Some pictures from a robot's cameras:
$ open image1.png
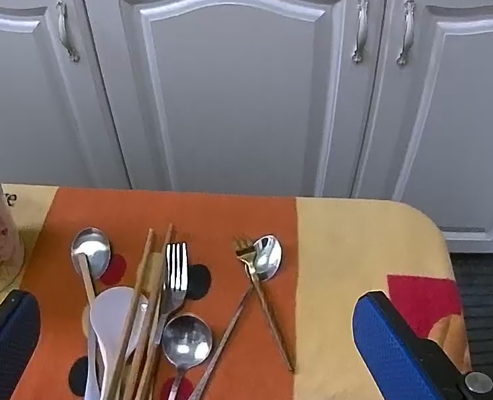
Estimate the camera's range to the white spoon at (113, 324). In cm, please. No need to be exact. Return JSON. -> {"estimate_cm": 31}
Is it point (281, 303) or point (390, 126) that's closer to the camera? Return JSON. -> {"estimate": "point (281, 303)"}
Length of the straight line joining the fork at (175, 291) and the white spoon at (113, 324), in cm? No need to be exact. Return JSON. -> {"estimate_cm": 6}
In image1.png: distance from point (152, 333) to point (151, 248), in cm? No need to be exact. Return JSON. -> {"estimate_cm": 9}
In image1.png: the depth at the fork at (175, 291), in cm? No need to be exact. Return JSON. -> {"estimate_cm": 35}
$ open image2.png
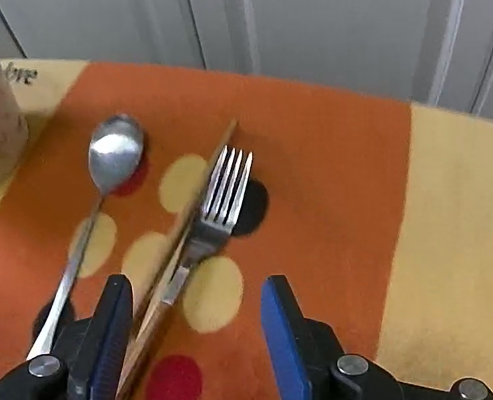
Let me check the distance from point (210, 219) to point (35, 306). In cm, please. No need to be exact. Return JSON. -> {"estimate_cm": 12}
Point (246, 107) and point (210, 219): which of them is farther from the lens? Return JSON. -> {"estimate": "point (246, 107)"}
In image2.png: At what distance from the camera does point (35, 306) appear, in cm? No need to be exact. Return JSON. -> {"estimate_cm": 21}
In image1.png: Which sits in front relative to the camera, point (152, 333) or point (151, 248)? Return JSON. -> {"estimate": "point (152, 333)"}
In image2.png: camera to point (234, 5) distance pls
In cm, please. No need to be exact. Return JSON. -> {"estimate_cm": 55}
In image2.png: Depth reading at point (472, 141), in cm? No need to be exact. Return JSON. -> {"estimate_cm": 24}
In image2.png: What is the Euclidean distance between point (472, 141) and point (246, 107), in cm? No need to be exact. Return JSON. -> {"estimate_cm": 16}
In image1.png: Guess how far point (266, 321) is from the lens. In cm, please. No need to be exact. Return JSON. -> {"estimate_cm": 33}
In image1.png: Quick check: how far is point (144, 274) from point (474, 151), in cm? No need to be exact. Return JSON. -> {"estimate_cm": 65}
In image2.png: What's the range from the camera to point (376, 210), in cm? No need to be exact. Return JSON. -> {"estimate_cm": 23}
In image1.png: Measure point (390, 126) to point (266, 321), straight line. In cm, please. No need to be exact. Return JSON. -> {"estimate_cm": 47}
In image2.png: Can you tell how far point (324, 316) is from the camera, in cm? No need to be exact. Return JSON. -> {"estimate_cm": 20}
